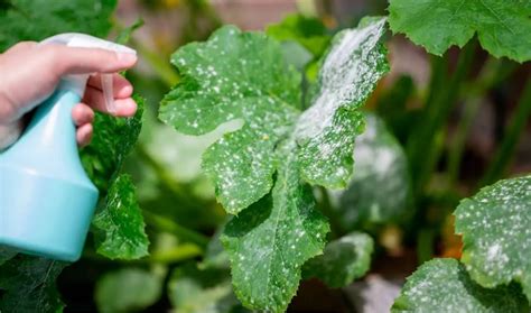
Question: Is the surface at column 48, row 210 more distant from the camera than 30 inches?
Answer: Yep.

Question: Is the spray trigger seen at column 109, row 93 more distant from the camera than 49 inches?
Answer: Nope.

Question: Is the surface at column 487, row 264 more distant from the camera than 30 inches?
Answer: Yep.

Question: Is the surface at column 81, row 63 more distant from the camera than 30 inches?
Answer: Yep.

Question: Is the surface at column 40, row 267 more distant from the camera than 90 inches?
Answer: Nope.

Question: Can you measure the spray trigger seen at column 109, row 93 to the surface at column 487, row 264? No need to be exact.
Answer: 0.35 metres.

